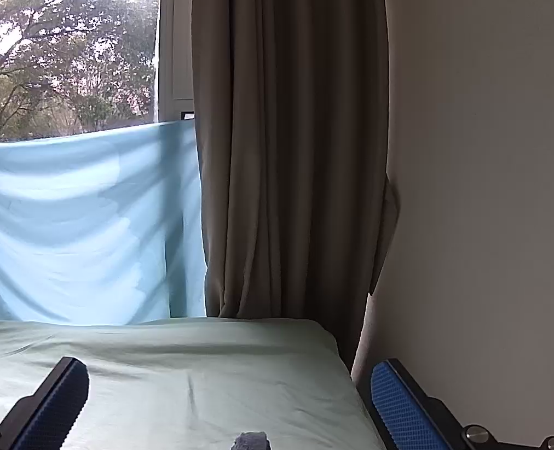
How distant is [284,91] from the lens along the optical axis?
0.891m

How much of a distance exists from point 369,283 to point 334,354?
0.257 metres

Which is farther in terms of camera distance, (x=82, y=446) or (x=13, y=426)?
(x=82, y=446)

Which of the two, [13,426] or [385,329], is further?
[385,329]

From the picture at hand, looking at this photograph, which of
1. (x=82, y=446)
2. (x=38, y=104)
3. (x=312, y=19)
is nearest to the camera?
(x=82, y=446)

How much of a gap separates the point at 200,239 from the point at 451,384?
884 millimetres

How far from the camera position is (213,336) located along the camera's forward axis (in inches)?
34.34

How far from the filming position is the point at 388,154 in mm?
944

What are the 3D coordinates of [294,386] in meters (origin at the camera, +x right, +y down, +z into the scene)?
(0.053, 0.391, 0.758)

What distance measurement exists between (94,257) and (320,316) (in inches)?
32.12

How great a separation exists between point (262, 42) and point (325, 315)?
0.870 metres

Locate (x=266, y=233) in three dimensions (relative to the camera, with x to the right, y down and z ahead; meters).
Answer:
(-0.029, 0.025, 0.969)

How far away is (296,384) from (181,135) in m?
0.818

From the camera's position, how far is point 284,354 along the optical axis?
2.803ft

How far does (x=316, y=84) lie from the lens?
90.3cm

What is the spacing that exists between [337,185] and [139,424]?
2.694 feet

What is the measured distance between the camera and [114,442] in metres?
0.536

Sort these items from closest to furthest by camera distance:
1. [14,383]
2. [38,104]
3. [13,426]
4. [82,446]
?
[13,426]
[82,446]
[14,383]
[38,104]

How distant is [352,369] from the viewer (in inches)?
43.99

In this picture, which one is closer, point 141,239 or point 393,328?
point 393,328

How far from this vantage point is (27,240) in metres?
0.978

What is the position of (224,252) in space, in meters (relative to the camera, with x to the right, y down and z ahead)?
(-0.145, 0.076, 0.931)

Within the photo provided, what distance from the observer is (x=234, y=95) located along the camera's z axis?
0.828 meters
